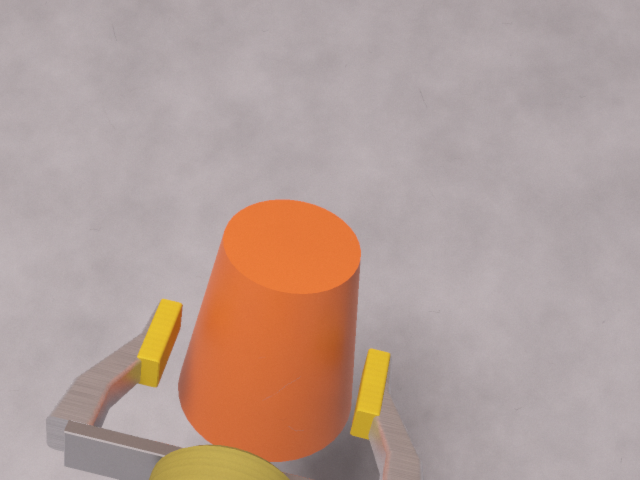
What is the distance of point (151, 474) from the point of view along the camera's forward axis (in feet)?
1.258

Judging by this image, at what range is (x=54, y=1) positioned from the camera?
2.794ft

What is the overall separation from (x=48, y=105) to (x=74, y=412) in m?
0.460

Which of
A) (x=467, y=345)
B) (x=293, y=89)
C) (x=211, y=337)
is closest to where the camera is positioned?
(x=211, y=337)

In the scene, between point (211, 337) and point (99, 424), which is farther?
point (211, 337)

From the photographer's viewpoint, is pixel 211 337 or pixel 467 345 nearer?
pixel 211 337

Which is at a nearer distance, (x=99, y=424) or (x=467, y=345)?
(x=99, y=424)

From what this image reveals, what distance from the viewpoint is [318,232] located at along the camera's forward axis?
0.438 m

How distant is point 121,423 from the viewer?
0.700 metres

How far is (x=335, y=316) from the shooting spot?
1.395ft

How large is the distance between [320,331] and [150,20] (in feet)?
1.586

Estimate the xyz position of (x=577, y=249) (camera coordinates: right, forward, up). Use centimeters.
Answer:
(17.8, 74.1, -0.7)

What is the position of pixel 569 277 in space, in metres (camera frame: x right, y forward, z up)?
(0.171, 0.732, -0.026)

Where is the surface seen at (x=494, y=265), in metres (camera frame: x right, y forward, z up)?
(0.120, 0.738, -0.018)

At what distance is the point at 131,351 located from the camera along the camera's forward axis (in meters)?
0.425

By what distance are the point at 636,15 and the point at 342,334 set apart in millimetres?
500

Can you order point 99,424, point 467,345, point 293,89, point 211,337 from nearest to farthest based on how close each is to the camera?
point 99,424
point 211,337
point 467,345
point 293,89

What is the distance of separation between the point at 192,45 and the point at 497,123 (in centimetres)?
24.2

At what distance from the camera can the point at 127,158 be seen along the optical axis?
78.7cm

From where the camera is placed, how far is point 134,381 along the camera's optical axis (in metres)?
0.427

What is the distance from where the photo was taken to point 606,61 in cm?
80.7

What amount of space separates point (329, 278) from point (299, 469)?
0.970 ft

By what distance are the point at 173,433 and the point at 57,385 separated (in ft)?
0.284
